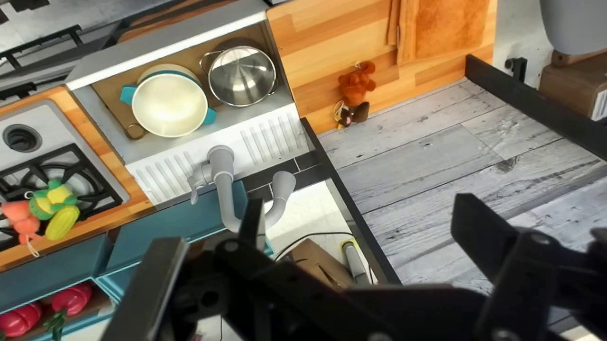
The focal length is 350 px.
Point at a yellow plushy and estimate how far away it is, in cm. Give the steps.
Pixel: (62, 222)
Edge pixels: (48, 239), (75, 205)
Size in the image = √((75 − 48)² + (239 − 205)²) = 43 px
True size ≈ 8.1 cm
Distance = focal length × true size ÷ size in the image = 350 × 8.1 ÷ 43 = 65.9 cm
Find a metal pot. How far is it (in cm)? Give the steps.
Pixel: (242, 75)
Edge pixels: (208, 85), (274, 67)
Size in the image = √((274 − 208)² + (85 − 67)²) = 68 px
True size ≈ 12.4 cm
Distance = focal length × true size ÷ size in the image = 350 × 12.4 ÷ 68 = 63.8 cm
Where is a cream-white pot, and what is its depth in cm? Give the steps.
Pixel: (170, 105)
Edge pixels: (148, 68), (183, 135)
Size in the image = √((183 − 148)² + (135 − 68)²) = 76 px
True size ≈ 13.0 cm
Distance = focal length × true size ÷ size in the image = 350 × 13.0 ÷ 76 = 59.9 cm
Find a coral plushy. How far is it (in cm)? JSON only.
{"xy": [21, 220], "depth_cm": 58.0}
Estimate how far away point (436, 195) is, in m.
0.52
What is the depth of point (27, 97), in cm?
52.2
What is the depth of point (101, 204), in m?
0.63
